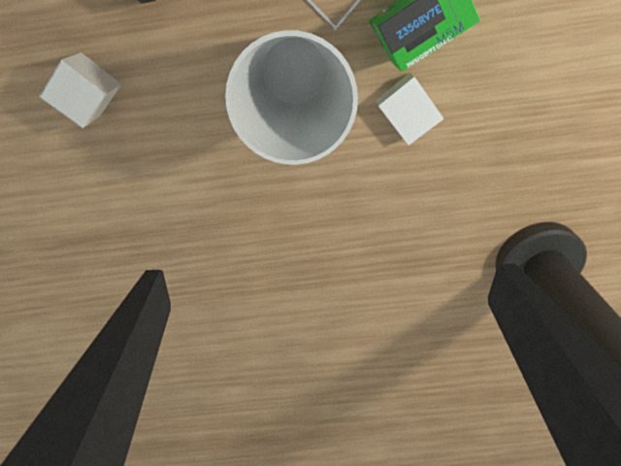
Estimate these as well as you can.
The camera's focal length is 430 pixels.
- Tell me the sideways offset of the cup at x=291, y=97 relative to the end effector.
- left by 1.4 centimeters
- How far is the fingertip position from the block at x=409, y=109?
- 28.1 centimeters
- how much to nudge the hand left or right for the spot at x=433, y=188
- right by 12.6 centimeters
- Along the approach axis only, how far from the fingertips to the block at x=80, y=89?
- 25.1 centimeters
- On which side, left or right, of the fingers is the block at x=80, y=89?
- left
- Given the gripper's current pointing direction, how far ahead of the fingertips is the box at x=421, y=27?
- 23.8 centimeters
- how far forward along the gripper's axis is the cup at x=291, y=97 relative to the finger tips
- 28.1 centimeters
- What's the distance to the spot at x=539, y=110 from the camera position?
- 39.2 centimeters
